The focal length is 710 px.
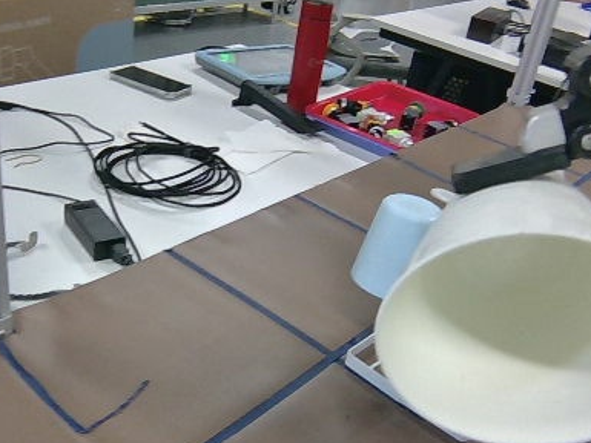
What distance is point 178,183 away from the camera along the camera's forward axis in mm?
995

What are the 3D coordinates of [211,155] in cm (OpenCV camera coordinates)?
(-12.8, -10.0, 107.2)

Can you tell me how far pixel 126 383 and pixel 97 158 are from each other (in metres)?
0.518

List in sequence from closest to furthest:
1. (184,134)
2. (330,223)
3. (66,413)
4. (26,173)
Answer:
(66,413) < (330,223) < (26,173) < (184,134)

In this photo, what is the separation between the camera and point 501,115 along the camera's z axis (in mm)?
1196

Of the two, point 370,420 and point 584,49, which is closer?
point 584,49

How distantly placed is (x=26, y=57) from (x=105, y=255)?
104.7 cm

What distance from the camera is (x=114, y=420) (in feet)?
1.787

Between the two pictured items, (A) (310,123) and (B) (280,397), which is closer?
(B) (280,397)

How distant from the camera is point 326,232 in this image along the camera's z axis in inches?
32.44

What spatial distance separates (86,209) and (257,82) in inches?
21.86

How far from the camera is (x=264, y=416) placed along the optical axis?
57.6 centimetres

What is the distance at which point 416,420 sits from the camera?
603 millimetres

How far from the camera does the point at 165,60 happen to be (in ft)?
4.498

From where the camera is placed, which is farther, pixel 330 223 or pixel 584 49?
pixel 330 223

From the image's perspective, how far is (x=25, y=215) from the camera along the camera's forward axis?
2.883ft

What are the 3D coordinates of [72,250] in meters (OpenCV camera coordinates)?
(-0.266, 0.035, 0.834)

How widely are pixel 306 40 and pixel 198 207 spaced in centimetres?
40.3

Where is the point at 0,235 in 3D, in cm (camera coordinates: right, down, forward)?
(-24.2, 1.1, 57.0)

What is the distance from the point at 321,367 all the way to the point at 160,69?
2.806ft

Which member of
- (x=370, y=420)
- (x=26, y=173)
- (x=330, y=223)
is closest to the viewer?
(x=370, y=420)

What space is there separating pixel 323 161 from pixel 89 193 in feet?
1.231

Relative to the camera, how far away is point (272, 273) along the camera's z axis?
0.737 meters
